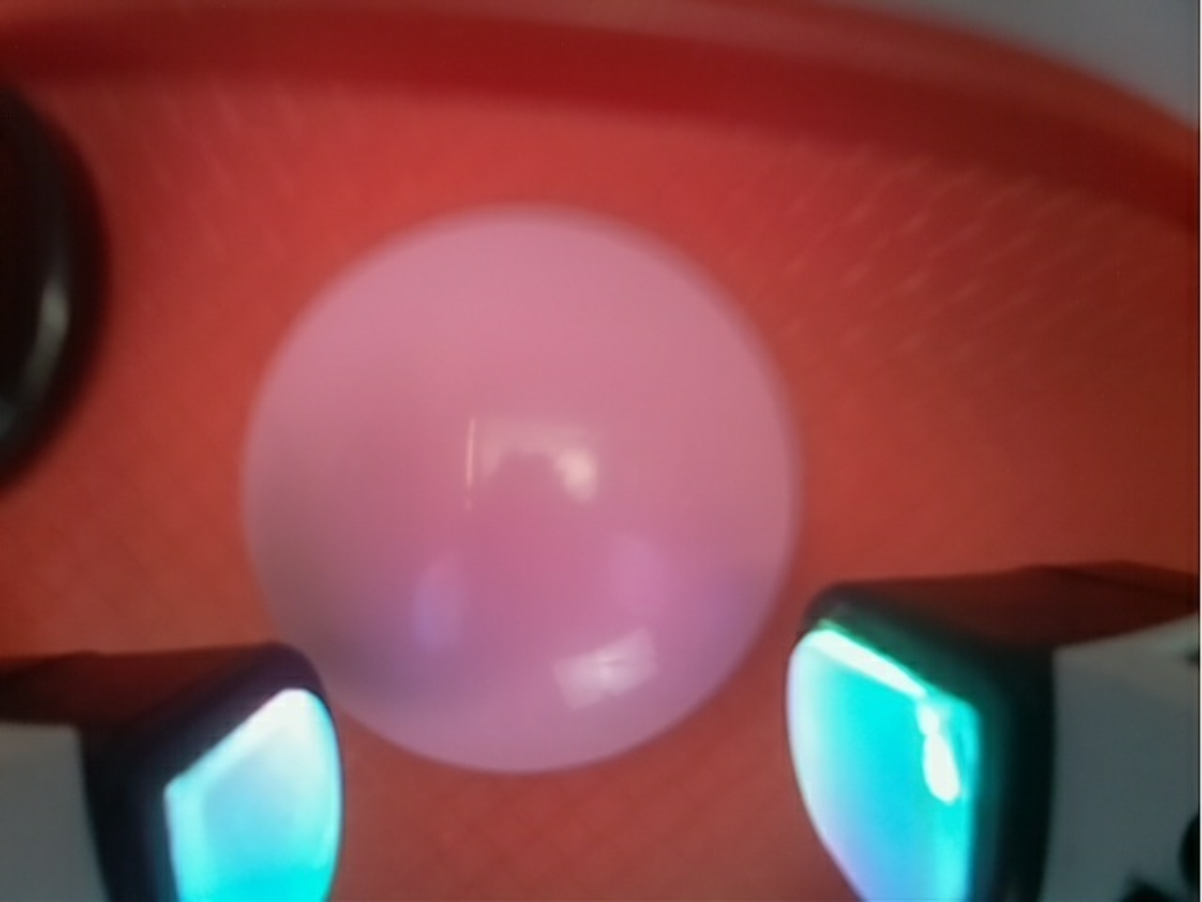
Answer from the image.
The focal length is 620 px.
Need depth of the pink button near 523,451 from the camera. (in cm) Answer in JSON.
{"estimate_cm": 10.9}

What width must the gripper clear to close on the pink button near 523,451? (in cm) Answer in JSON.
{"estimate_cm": 10.0}

